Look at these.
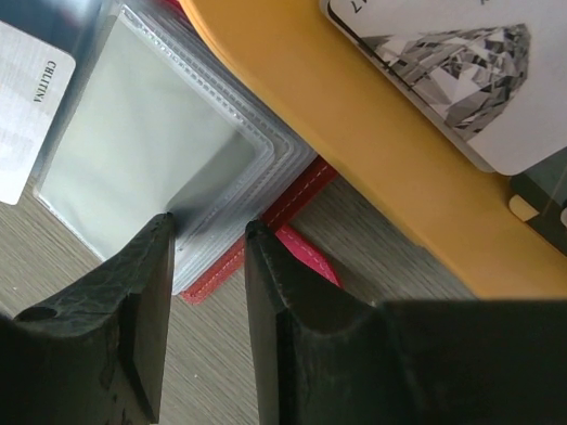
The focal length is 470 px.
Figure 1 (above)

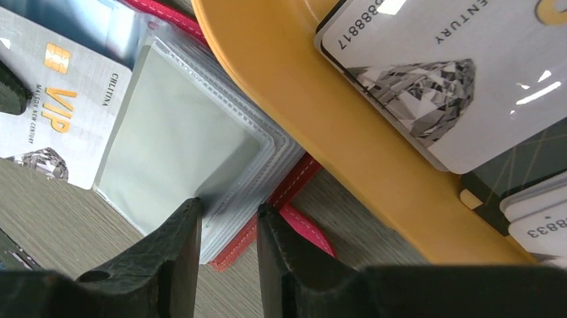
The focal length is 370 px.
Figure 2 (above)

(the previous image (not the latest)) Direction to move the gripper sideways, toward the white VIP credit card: right.
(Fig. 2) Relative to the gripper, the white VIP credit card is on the left.
